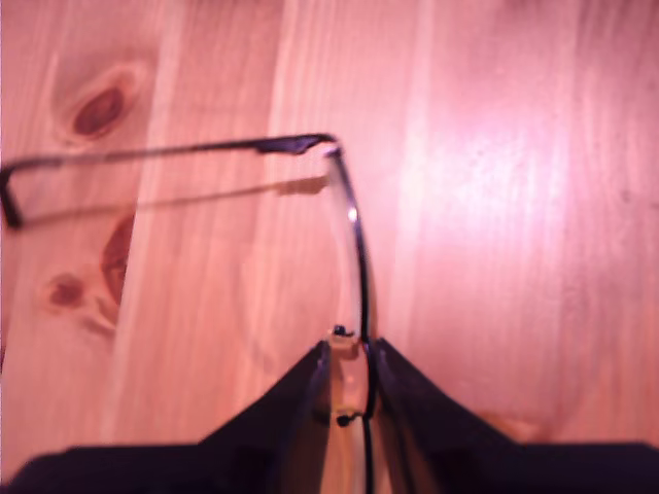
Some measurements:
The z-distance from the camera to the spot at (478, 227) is five inches.
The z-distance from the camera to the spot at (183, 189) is six inches.
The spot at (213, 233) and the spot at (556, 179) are four inches apart.
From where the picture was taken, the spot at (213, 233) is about six inches away.
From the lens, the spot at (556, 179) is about five inches away.
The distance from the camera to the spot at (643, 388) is five inches.
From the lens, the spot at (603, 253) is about five inches away.
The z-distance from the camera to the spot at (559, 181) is five inches.
